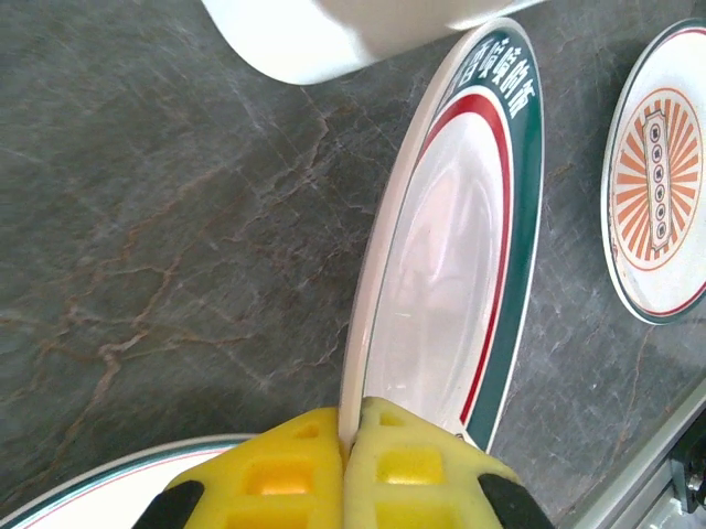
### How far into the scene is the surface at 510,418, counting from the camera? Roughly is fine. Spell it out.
nine inches

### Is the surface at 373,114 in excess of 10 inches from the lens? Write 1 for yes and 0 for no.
0

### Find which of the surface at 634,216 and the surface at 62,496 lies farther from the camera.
the surface at 634,216

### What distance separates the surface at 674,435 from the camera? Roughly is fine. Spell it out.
fourteen inches

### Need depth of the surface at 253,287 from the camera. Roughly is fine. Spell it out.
six inches

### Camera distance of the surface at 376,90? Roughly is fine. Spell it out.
seven inches

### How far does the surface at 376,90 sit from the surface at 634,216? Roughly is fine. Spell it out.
eight inches

